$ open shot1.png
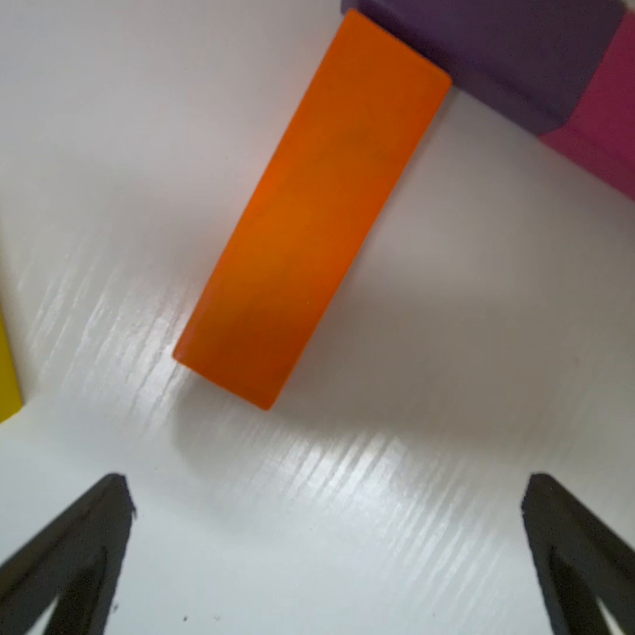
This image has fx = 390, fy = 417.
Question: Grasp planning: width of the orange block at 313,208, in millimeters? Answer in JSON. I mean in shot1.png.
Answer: {"answer_mm": 29}

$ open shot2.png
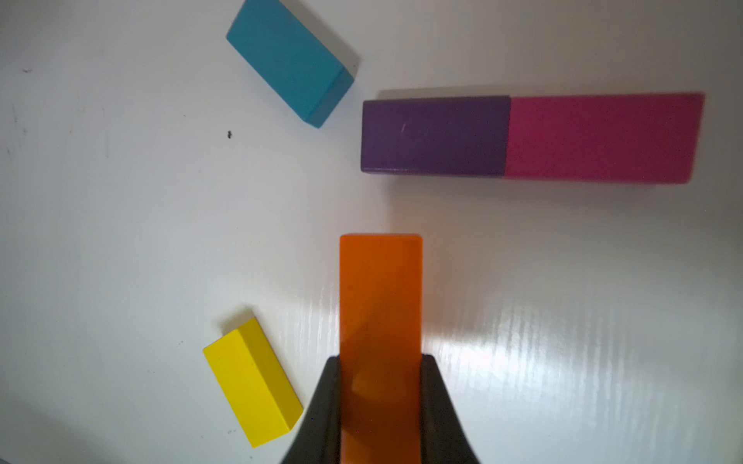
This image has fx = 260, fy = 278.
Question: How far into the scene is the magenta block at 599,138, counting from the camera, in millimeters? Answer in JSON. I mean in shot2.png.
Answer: {"answer_mm": 97}

